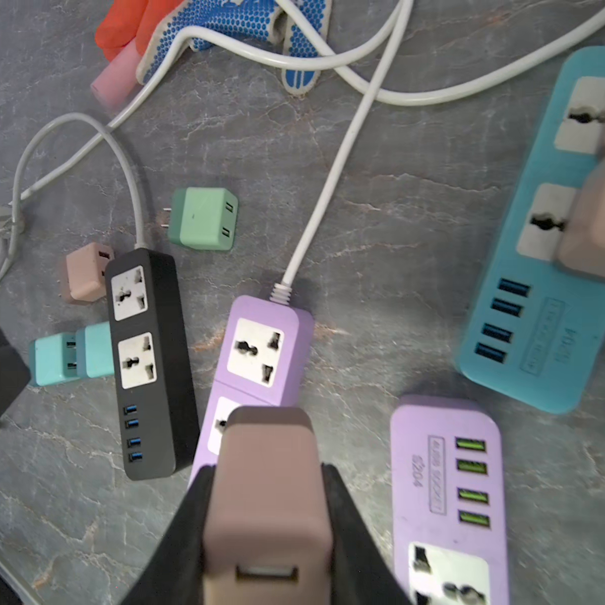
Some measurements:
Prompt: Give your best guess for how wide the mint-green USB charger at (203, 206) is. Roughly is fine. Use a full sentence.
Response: A gripper closing on the mint-green USB charger at (203, 206) needs an opening of about 5 centimeters.

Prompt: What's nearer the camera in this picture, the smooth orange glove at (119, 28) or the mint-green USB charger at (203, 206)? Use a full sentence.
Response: Between the smooth orange glove at (119, 28) and the mint-green USB charger at (203, 206), the one more in the foreground is the mint-green USB charger.

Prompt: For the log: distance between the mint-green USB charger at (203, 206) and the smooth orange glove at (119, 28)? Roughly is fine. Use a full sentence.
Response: The mint-green USB charger at (203, 206) and the smooth orange glove at (119, 28) are 18 centimeters apart.

